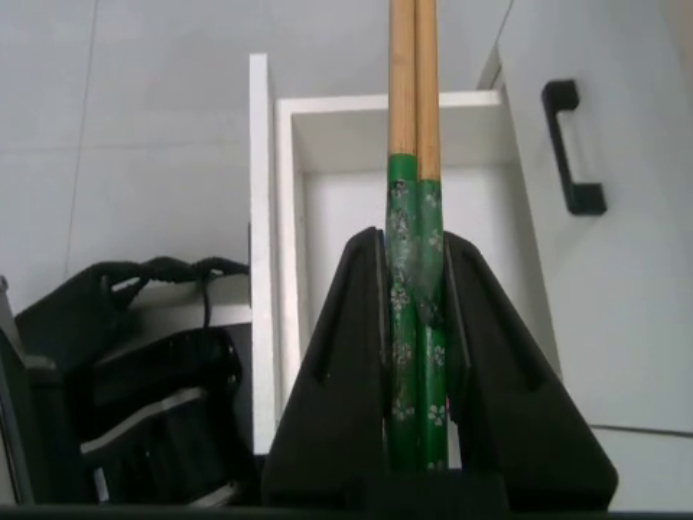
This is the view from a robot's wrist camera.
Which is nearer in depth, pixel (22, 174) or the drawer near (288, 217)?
the drawer near (288, 217)
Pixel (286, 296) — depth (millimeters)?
448 millimeters or so.
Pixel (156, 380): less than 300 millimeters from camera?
no
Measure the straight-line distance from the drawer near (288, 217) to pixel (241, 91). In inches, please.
29.1 inches or so.
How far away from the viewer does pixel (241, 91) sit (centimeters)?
The camera is 109.5 centimeters from pixel (241, 91).
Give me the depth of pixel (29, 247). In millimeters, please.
Approximately 1021 millimeters.
